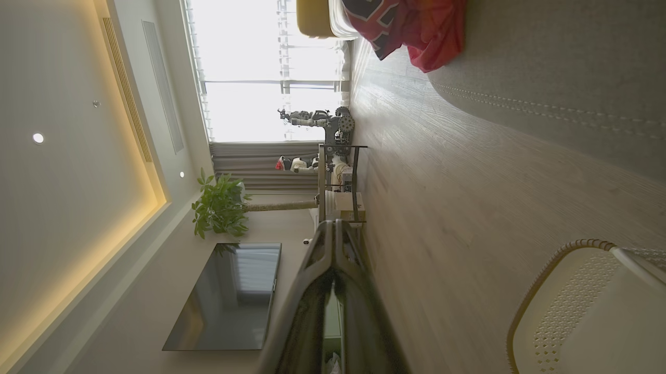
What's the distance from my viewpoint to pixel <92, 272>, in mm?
2371 mm
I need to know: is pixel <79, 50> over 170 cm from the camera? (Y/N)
Y
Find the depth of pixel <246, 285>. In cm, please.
254.3 cm
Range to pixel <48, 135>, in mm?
2114 mm
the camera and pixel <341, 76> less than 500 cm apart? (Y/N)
Y
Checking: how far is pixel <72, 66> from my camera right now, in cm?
234.0 cm
